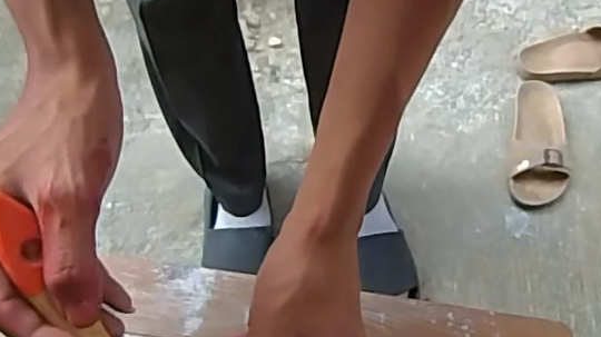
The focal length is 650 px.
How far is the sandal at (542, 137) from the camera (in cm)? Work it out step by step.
Opposite edges: (539, 81), (538, 209)
True size: about 21.1 cm
Size in pixels = sqrt((539 - 538)^2 + (209 - 81)^2) = 128 px
Distance from the camera = focal length * true size / size in pixels = 650 * 21.1 / 128 = 107.1 cm
